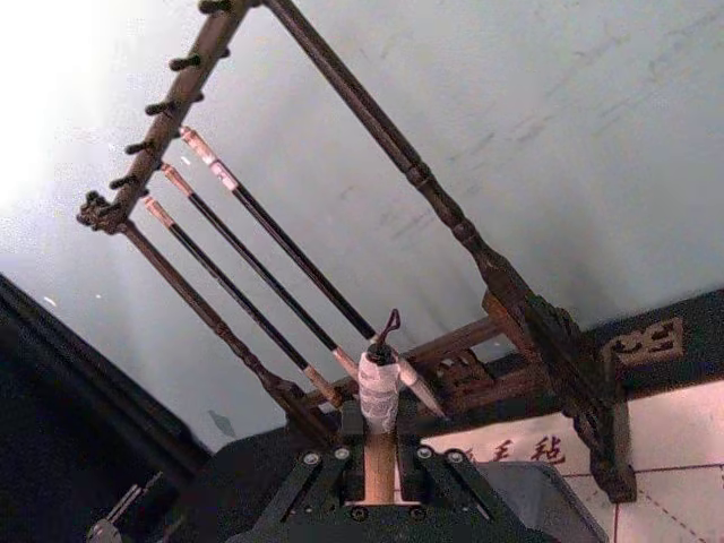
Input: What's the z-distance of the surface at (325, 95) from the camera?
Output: Around 36.2 centimetres.
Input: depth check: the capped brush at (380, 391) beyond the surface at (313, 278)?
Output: no
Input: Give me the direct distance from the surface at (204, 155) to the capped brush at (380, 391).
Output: I'd say 20.6 centimetres.
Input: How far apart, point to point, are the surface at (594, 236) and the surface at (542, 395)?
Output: Somewhere around 12.7 centimetres.
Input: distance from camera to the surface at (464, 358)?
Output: It's 29.7 centimetres away.
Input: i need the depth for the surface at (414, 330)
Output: The depth is 47.0 centimetres.
